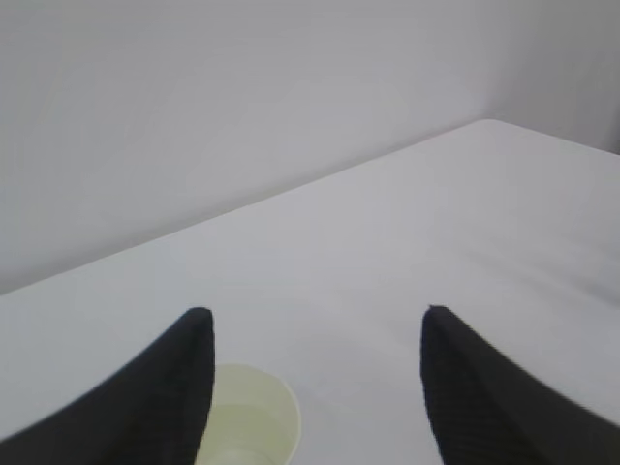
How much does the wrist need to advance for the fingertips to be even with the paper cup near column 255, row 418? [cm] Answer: 12.0 centimetres.
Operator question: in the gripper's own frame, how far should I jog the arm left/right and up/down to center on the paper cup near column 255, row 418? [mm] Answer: Left: 35 millimetres and down: 140 millimetres.
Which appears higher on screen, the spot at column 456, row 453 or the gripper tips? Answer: The gripper tips.
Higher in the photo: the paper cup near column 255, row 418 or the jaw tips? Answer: The jaw tips.
